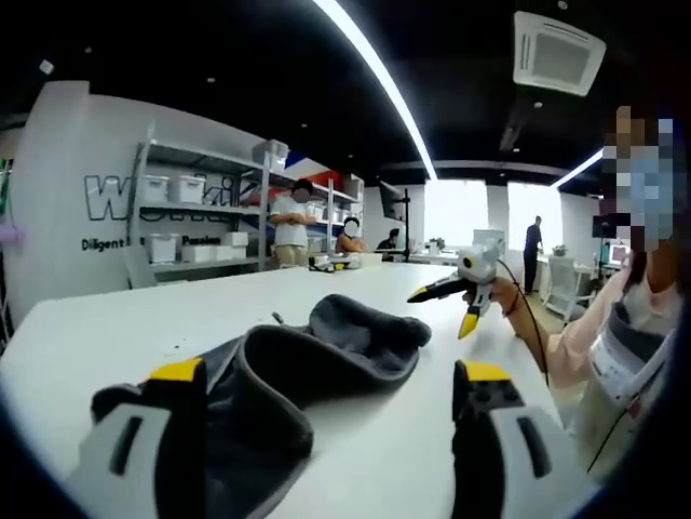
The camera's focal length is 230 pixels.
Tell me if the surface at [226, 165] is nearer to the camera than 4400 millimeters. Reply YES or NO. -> YES
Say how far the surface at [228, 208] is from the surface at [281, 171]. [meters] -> 1.046 meters
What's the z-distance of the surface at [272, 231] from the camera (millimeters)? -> 3531 millimeters
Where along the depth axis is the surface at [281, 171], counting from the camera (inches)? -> 111.4 inches
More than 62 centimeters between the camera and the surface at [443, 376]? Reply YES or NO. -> NO
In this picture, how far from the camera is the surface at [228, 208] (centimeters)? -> 210.0 centimeters
